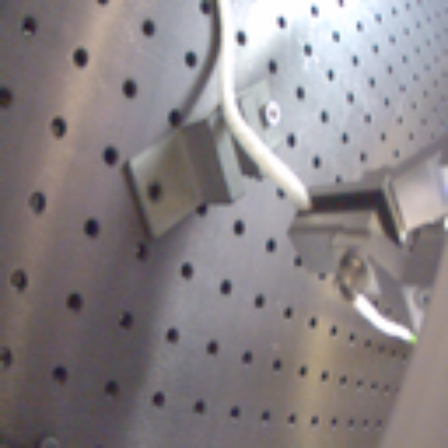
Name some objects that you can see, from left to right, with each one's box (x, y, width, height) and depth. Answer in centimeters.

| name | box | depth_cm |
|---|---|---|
| metal bracket | [130, 80, 150, 158] | 16.5 |
| white cable | [217, 0, 95, 210] | 13.4 |

